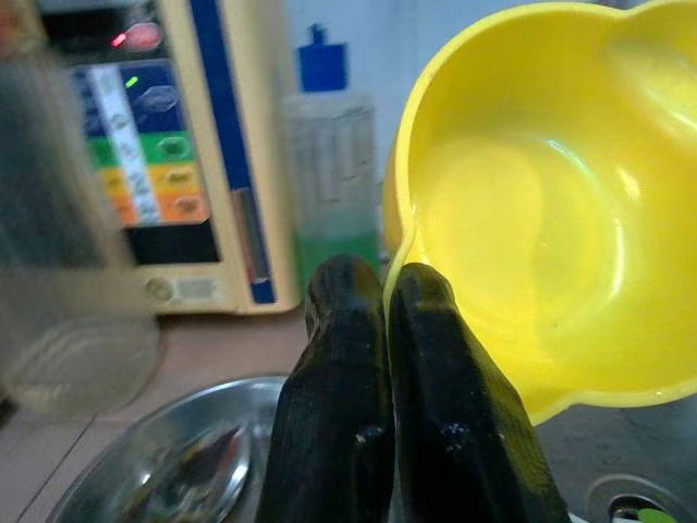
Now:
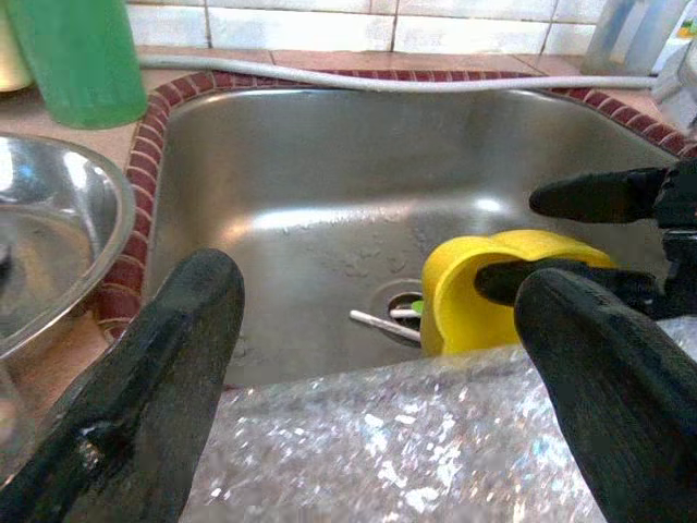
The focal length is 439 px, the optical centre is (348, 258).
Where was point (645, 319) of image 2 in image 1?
on the gripper
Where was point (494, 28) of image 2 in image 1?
out of view
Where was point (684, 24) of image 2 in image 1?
out of view
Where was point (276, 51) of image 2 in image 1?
hidden
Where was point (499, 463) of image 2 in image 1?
out of view
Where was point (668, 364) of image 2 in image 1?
on the gripper
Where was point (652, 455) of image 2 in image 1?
on the gripper
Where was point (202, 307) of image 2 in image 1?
on the gripper
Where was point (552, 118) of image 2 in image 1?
out of view
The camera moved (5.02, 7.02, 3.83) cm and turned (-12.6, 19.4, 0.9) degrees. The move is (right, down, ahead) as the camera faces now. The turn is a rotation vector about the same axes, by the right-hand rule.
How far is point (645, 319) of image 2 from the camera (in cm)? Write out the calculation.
Match in image 1: it moves with the camera, so can't triangulate
Depth by eye ≈ 7.4 cm
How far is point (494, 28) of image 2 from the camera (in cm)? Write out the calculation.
Match in image 1: out of view, so can't triangulate
Depth by eye ≈ 49.5 cm
